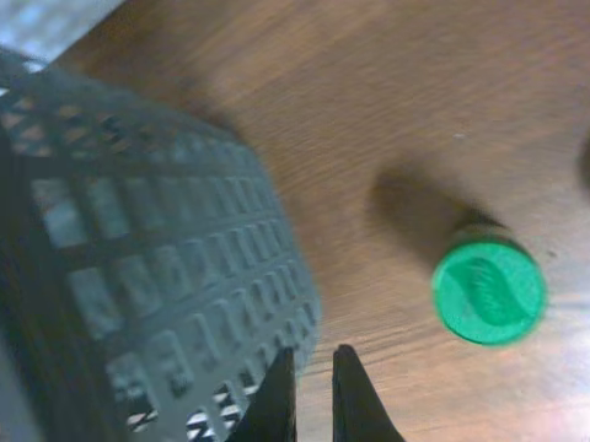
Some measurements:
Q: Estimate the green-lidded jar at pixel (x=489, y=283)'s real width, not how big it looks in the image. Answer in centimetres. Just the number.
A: 6.5
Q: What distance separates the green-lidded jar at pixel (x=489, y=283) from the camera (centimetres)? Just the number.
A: 24.0
